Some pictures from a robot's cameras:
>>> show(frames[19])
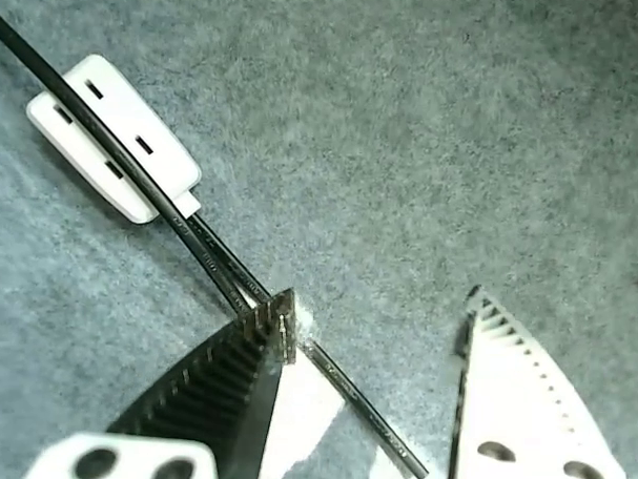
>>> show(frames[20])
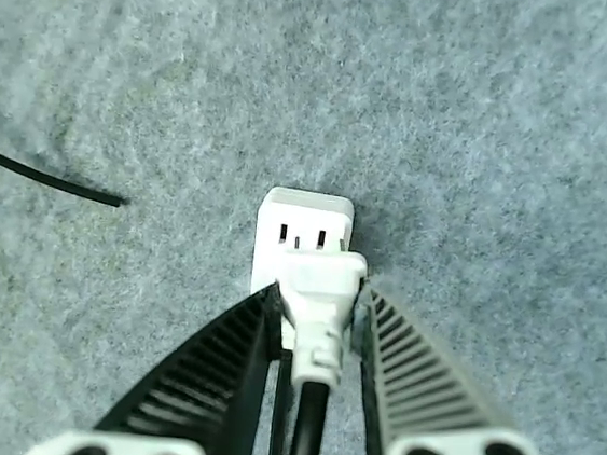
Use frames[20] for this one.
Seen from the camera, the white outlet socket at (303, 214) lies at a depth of 15 centimeters.
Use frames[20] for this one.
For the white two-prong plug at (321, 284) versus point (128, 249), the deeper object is point (128, 249).
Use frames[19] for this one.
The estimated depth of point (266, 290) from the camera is 18 centimeters.
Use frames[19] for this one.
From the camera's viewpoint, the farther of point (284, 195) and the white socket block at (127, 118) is point (284, 195).
